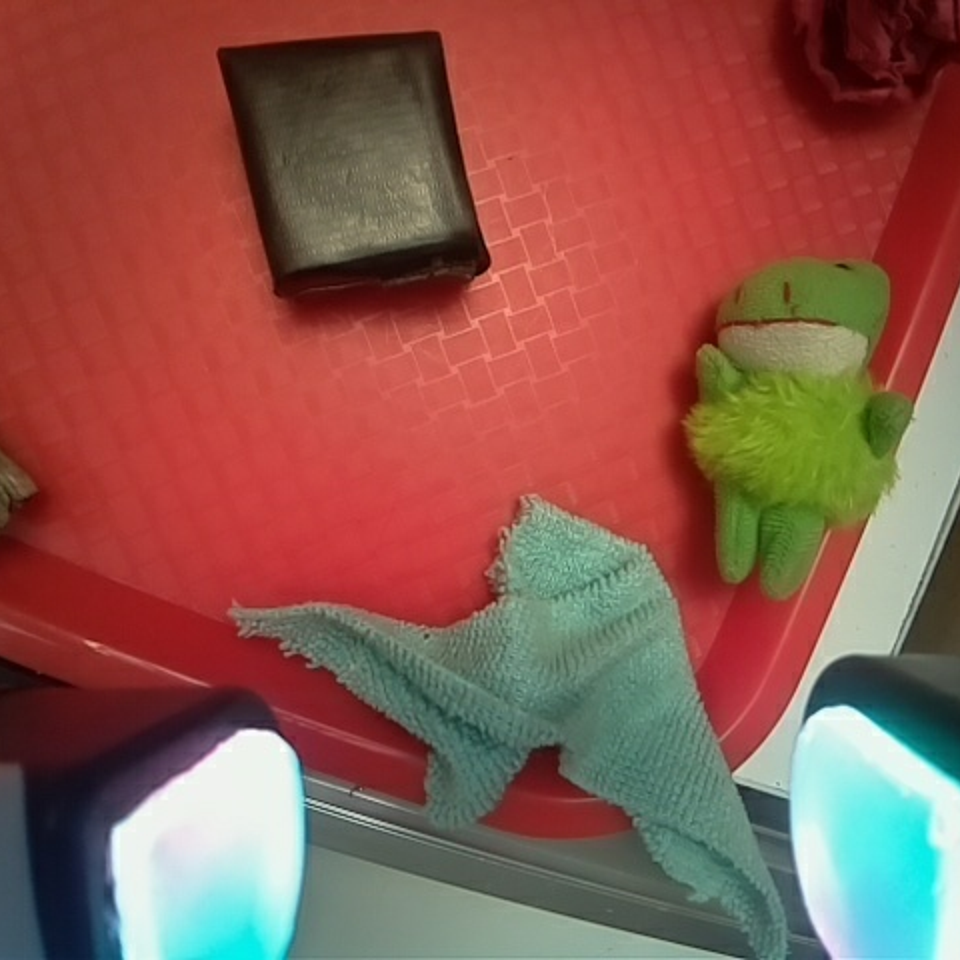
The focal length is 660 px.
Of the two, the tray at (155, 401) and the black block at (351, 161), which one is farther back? the tray
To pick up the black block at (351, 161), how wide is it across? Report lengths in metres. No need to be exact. approx. 0.04 m
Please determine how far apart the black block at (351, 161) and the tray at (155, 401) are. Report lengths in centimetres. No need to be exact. approx. 7 cm
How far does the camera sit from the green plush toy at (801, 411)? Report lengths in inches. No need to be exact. approx. 6 in
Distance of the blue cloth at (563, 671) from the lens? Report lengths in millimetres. approx. 155 mm
